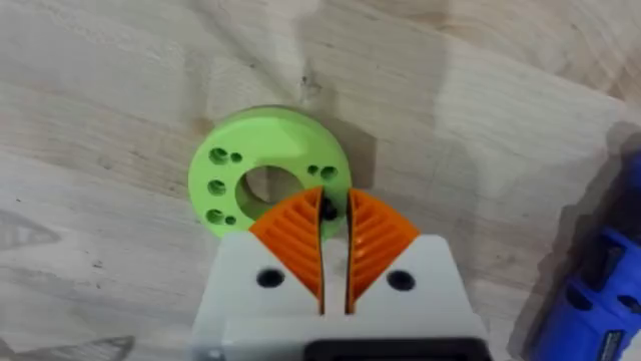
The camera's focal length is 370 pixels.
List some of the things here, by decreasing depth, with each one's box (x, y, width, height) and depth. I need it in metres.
1. blue plastic tool: [530, 153, 111, 208], 0.224 m
2. green plastic ring: [188, 106, 164, 133], 0.186 m

